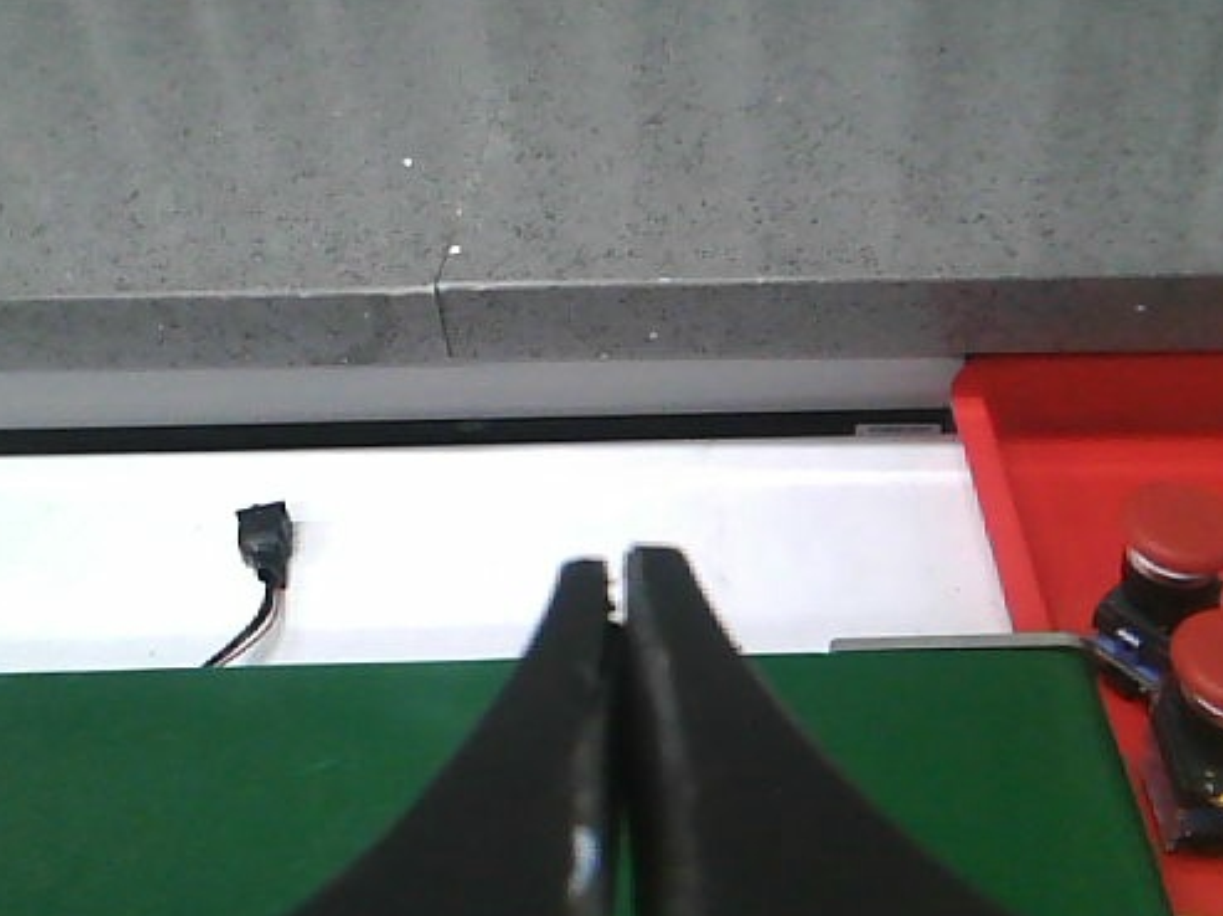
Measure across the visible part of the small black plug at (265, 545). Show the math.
Real span: about 3.5 cm
Edges: (263, 506), (269, 585)
Span in the image = sqrt((269 - 263)^2 + (585 - 506)^2) = 79 px
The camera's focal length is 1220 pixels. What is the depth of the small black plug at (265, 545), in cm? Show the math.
Distance = focal length * real span / span in the image = 1220 * 3.5 / 79 = 54.1 cm
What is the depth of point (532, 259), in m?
0.520
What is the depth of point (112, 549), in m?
0.534
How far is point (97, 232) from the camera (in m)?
0.564
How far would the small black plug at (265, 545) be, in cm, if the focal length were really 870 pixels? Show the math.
Distance = focal length * real span / span in the image = 870 * 3.5 / 79 = 38.5 cm
